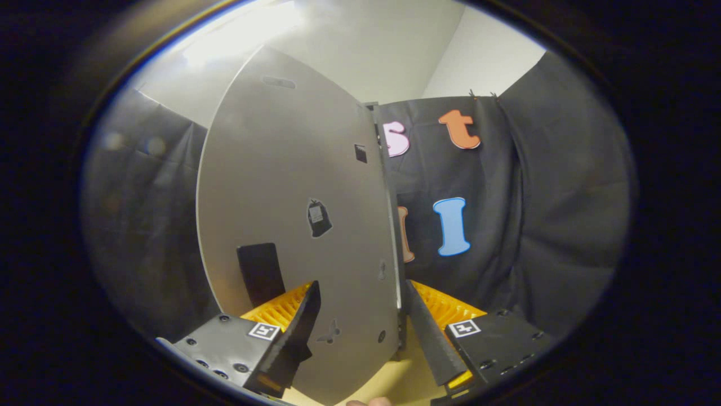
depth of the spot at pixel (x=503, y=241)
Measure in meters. Its depth is about 0.732m.
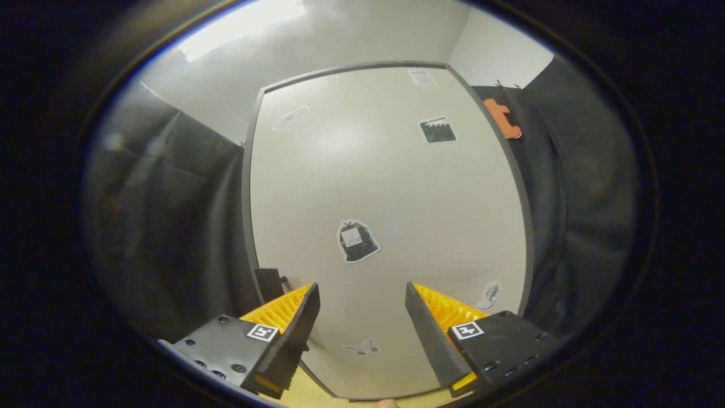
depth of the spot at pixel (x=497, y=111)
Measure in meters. Its depth is about 0.626m.
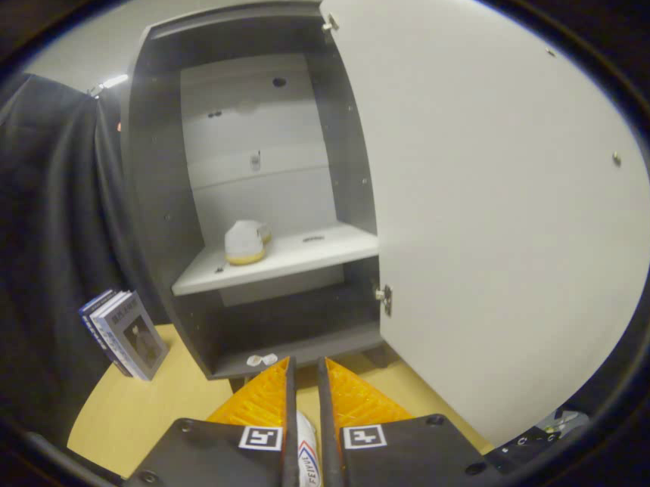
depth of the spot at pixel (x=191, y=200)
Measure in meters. Its depth is about 0.476m.
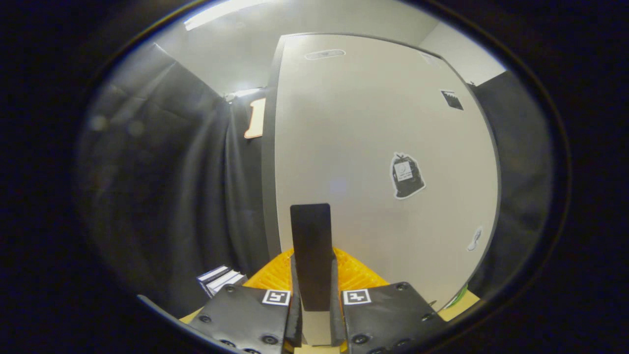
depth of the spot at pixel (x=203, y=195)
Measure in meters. Its depth is about 0.555m.
